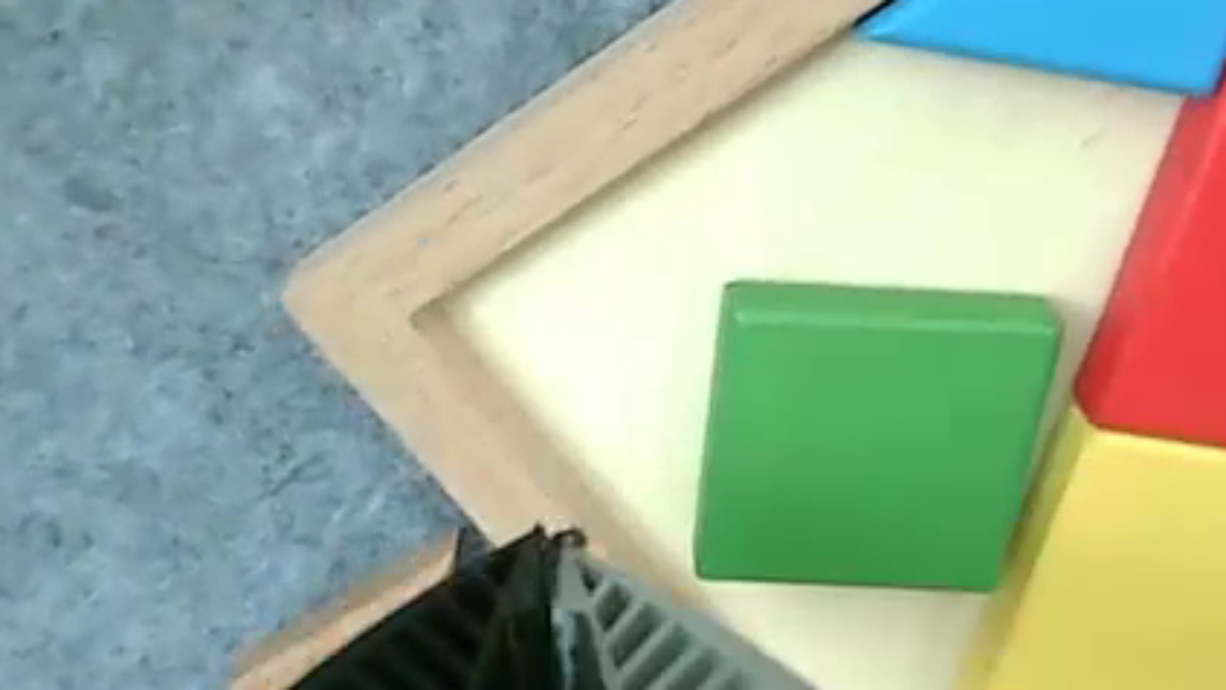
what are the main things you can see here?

coloured blocks, a wooden tray, gripper fingers

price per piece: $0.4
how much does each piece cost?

each piece costs $0.4.

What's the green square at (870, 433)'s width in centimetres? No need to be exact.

4 centimeters

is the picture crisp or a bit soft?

a bit soft, but well lit

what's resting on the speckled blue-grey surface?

a wood-framed tray

